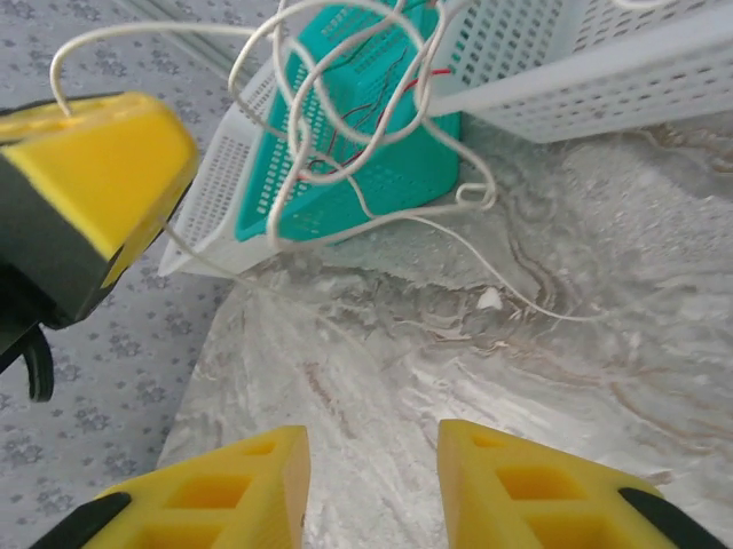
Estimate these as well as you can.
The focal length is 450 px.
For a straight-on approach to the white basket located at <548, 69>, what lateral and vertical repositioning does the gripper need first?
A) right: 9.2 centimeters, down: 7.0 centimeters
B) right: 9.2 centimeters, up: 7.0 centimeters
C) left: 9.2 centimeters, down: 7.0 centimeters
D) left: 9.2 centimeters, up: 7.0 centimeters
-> B)
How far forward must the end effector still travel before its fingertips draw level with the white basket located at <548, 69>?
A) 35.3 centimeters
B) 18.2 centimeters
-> B)
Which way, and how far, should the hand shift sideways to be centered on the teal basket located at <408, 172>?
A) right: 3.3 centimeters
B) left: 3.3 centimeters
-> A)
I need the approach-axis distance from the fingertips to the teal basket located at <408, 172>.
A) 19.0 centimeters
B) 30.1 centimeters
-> B)
